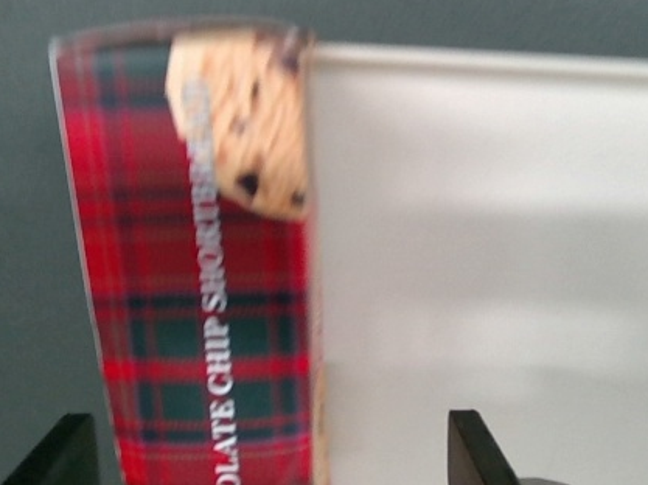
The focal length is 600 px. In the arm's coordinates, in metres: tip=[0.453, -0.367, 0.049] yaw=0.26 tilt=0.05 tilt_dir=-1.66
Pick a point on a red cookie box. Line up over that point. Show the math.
Red cookie box: at (201, 307)
Spot straight below the gripper: (267, 414)
Error right in the picture ~ -0.011 m
Error up in the picture ~ 0.039 m
Picture right, in the arm's axes = (cos(yaw), sin(yaw)) = (cos(0.26), sin(0.26)) = (0.966, 0.257)
Picture up, in the arm's axes = (-sin(yaw), cos(yaw)) = (-0.257, 0.966)
Move = error right * picture right + error up * picture up = -0.011 * (0.966, 0.257) + 0.039 * (-0.257, 0.966) = (-0.021, 0.035) m
Goal = tip + move = (0.453, -0.367) + (-0.021, 0.035) = (0.432, -0.332) m
Distance to move = sqrt((-0.021)**2 + 0.035**2) = 0.041 m
Lined up already (within 0.02 m)? 0.041 >= 0.02, so no
